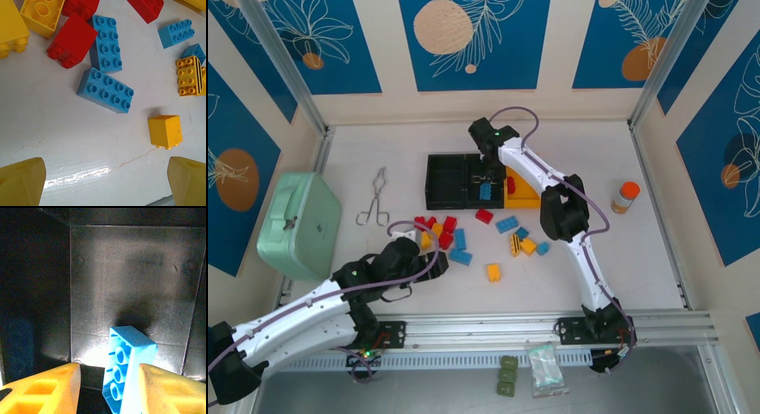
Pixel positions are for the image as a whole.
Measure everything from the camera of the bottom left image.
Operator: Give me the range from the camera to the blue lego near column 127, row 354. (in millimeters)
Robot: About 113 millimeters.
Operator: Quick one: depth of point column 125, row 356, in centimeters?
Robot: About 11.3 centimeters.
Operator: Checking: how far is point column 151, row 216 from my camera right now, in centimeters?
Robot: About 9.6 centimeters.
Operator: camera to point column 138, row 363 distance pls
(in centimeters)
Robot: About 10.7 centimeters.
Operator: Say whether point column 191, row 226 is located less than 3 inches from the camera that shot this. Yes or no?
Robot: No.
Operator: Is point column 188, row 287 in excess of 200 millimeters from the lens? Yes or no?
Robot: No.
